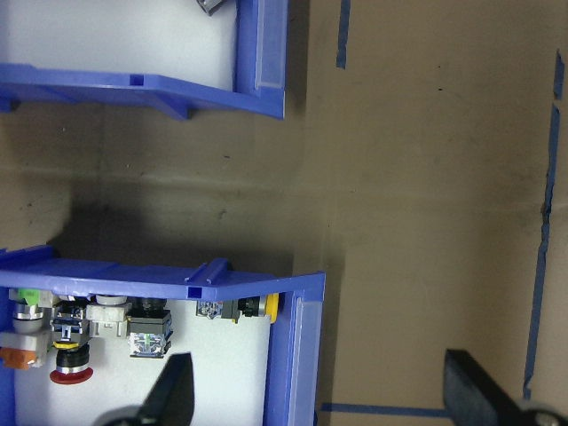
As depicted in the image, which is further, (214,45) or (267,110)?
(214,45)

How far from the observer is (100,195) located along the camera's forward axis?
441 millimetres

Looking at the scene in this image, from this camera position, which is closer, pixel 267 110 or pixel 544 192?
pixel 267 110

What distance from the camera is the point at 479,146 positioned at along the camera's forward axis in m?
0.442

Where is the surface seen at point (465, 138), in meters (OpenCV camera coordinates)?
(0.191, -0.079, 0.441)

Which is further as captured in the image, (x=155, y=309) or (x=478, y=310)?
(x=478, y=310)

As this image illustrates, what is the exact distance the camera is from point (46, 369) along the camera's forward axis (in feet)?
1.406

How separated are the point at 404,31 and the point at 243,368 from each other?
1.314ft

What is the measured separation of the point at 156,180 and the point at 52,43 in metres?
0.173

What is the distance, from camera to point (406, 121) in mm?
439

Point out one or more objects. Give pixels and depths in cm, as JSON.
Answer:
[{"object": "battery box", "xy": [132, 85], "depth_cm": 30.2}]

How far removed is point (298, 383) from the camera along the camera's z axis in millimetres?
391

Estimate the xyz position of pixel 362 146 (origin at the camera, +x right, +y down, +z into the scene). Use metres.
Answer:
(0.080, -0.070, 0.441)

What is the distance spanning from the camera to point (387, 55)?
1.426 feet

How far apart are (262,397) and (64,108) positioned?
377mm

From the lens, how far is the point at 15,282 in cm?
30.9

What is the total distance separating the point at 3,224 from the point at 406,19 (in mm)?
484

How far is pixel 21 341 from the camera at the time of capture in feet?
1.261
